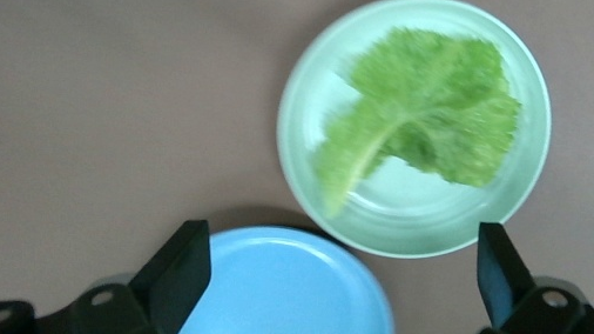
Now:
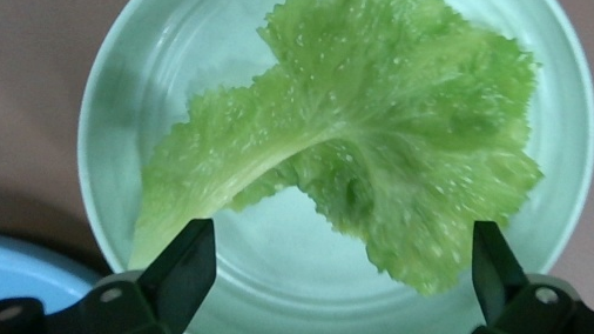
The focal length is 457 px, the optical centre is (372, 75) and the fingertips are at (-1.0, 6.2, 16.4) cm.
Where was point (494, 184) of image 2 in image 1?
[496, 117]
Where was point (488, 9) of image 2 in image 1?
[461, 28]
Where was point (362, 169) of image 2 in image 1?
[423, 134]
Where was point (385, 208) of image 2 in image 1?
[441, 149]
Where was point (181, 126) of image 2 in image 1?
[325, 144]
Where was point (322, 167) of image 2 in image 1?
[403, 140]
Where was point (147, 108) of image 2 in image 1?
[306, 141]
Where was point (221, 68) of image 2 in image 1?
[335, 108]
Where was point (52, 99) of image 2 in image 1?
[260, 154]
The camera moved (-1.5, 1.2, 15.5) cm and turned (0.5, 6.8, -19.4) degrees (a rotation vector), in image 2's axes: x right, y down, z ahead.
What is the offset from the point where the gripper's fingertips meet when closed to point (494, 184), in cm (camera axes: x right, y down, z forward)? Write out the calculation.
In image 1: (496, 117)
Lens distortion: small
Corrected for the turn = (496, 117) rotated by (-0.5, -6.8, 19.4) degrees = (419, 149)
Disparity in x = 419 - 494 = -75 px
Pixels from centre = 419 - 372 = 47 px
Depth = (focal length * move right - pixels from centre * move ahead) / disparity = (457 * (-1.5) - 47 * 15.5) / (-75) = (-685.5 - 728.5) / (-75) = -1414 / (-75) = 18.9 cm
Right of the camera = (x - centre x) * depth / focal length = (494 - 372) * 18.9 / 457 = 5.0 cm
Down from the camera = (y - centre y) * depth / focal length = (184 - 75) * 18.9 / 457 = 4.5 cm
From the fingertips = (right, down, depth) - fingertips = (5.0, 4.5, 18.9) - (-1.0, 6.2, 16.4) = (6.0, -1.7, 2.5) cm
Is that point where the fingertips would close? no
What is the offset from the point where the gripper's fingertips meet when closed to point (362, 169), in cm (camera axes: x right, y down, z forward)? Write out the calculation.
In image 1: (423, 134)
Lens distortion: small
Corrected for the turn = (423, 134) rotated by (-0.5, -6.8, 19.4) degrees = (347, 142)
Disparity in y = 142 - 169 = -27 px
Pixels from centre = 142 - 75 = 67 px
Depth = (focal length * move down - pixels from centre * move ahead) / disparity = (457 * 1.2 - 67 * 15.5) / (-27) = (548.4 - 1038.5) / (-27) = -490.1 / (-27) = 18.2 cm
Right of the camera = (x - centre x) * depth / focal length = (362 - 372) * 18.2 / 457 = -0.4 cm
Down from the camera = (y - centre y) * depth / focal length = (169 - 75) * 18.2 / 457 = 3.7 cm
From the fingertips = (right, down, depth) - fingertips = (-0.4, 3.7, 18.2) - (-1.0, 6.2, 16.4) = (0.6, -2.5, 1.8) cm
Is that point where the fingertips would close? no
